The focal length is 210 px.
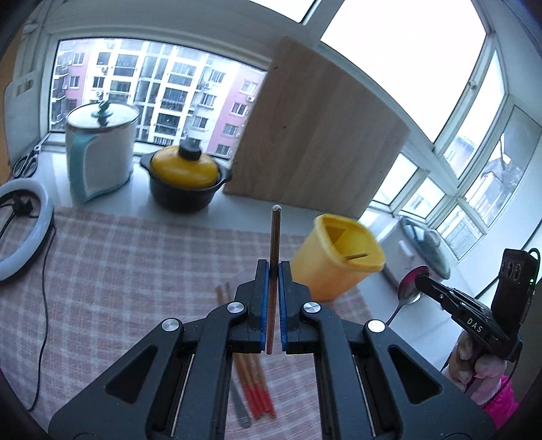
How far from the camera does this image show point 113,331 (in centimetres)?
18.5

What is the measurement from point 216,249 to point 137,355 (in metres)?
0.337

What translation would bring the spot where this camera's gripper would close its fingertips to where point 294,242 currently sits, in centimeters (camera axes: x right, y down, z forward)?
(5.7, 3.3, 36.7)

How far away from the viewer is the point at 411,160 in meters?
0.825

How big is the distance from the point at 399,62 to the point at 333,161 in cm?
49.2

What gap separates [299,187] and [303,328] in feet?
1.768

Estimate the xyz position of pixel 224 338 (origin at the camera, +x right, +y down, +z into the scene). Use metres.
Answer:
(-0.016, 0.043, 0.062)

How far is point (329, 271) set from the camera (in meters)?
0.308

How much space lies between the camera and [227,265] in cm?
36.4

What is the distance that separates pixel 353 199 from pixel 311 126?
33.8 centimetres

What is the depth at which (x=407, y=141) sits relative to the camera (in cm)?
66.2

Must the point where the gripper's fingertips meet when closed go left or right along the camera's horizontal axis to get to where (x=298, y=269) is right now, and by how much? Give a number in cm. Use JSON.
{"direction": "right", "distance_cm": 4.9}

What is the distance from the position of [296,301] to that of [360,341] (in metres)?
0.033

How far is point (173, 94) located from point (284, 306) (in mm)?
569

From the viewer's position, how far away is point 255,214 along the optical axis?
20.39 inches

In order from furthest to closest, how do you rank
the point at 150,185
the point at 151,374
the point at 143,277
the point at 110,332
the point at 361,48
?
1. the point at 361,48
2. the point at 150,185
3. the point at 143,277
4. the point at 110,332
5. the point at 151,374

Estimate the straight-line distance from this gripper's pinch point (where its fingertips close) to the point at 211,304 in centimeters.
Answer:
21.6

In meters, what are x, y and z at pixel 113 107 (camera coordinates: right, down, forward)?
(-0.343, -0.234, 0.313)

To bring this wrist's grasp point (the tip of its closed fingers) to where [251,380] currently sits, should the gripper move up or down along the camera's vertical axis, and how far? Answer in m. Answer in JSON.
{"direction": "down", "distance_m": 0.198}

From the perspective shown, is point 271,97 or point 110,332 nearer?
point 110,332

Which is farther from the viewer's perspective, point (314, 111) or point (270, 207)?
point (270, 207)

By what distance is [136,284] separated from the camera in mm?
256

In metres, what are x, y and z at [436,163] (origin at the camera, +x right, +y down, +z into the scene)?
(0.857, -0.264, 0.813)

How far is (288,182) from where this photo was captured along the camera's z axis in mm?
568

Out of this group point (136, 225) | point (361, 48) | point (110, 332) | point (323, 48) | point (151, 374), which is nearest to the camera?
point (151, 374)

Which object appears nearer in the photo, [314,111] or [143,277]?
[143,277]

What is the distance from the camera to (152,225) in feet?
1.142
